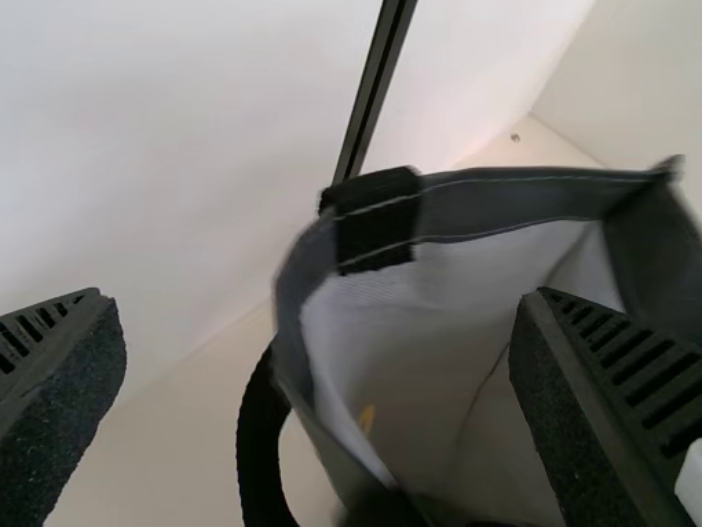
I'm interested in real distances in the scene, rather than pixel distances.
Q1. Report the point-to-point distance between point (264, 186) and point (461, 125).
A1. about 341mm

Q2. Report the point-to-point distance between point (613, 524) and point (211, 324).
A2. about 435mm

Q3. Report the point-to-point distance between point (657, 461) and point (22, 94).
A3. about 232mm

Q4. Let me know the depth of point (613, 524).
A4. about 71mm

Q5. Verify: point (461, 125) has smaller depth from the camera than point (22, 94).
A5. nope

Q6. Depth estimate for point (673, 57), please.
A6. about 682mm

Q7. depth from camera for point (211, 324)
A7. about 476mm

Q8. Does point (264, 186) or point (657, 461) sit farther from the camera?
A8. point (264, 186)

